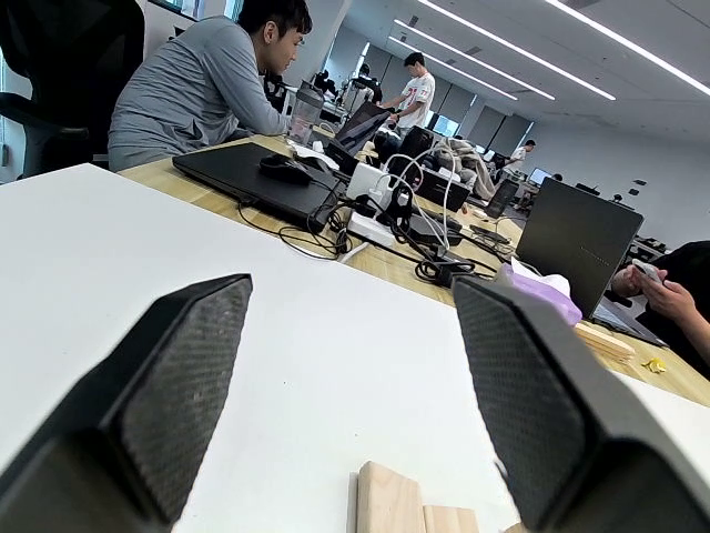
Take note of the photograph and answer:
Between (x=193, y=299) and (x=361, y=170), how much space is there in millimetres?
731

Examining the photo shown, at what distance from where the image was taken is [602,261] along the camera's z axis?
724mm

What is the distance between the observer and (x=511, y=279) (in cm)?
61.2

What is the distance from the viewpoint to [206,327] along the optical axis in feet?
0.238

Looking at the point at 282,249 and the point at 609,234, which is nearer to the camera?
the point at 282,249

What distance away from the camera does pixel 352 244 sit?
61.3 centimetres

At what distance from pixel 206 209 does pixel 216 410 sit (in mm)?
478

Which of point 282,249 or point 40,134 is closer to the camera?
point 282,249

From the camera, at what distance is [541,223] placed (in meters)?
0.935

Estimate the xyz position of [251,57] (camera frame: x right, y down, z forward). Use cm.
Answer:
(-31.3, -66.1, 102.2)

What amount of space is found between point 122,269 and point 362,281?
11.25 inches

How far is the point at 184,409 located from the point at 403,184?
2.260ft

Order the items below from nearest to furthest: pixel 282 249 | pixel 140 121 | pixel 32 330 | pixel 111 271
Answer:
pixel 32 330 < pixel 111 271 < pixel 282 249 < pixel 140 121

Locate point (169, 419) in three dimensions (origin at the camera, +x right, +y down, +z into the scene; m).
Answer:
(-0.033, 0.026, 0.060)

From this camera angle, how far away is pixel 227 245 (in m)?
0.423

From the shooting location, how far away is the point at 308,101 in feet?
3.624

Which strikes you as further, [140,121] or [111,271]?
[140,121]

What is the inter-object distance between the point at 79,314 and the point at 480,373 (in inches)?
11.51

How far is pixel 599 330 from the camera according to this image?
741 millimetres

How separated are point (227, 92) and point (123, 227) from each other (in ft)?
2.686

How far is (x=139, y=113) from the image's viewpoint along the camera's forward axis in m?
0.929

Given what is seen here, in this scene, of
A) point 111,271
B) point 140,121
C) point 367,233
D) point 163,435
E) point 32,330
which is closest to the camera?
point 163,435

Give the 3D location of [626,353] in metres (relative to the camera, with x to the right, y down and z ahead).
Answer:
(0.515, 0.148, 0.638)
